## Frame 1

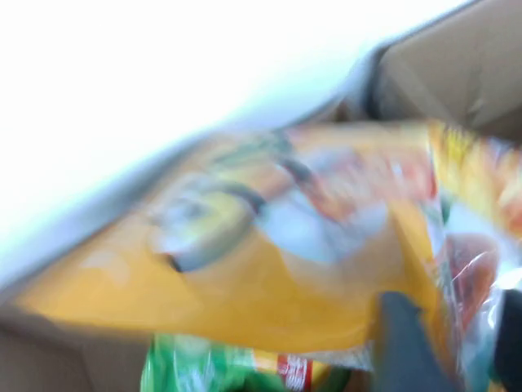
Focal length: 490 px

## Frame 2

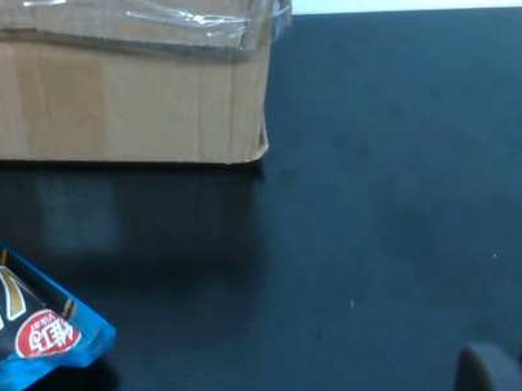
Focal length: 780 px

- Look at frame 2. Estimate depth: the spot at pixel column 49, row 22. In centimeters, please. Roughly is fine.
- 42 cm
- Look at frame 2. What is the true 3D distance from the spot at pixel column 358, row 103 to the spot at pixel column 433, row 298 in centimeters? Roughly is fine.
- 19 cm
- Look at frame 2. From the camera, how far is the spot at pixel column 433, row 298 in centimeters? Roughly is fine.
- 45 cm
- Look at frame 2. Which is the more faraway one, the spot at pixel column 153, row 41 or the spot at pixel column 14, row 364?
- the spot at pixel column 153, row 41
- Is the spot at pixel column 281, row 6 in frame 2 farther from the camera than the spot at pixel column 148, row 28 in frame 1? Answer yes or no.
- yes
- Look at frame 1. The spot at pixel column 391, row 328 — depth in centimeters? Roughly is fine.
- 9 cm
